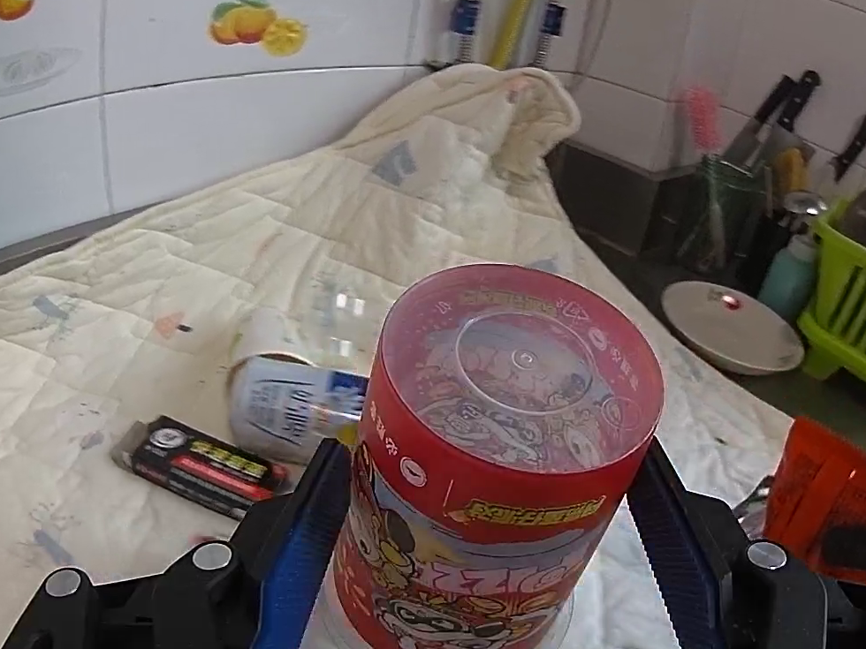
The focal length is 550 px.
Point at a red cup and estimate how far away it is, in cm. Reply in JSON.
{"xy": [512, 409], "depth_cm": 9.5}
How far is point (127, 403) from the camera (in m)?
0.357
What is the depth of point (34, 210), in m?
0.325
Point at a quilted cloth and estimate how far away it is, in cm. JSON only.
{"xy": [50, 389], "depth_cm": 33.6}
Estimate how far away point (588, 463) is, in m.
0.088
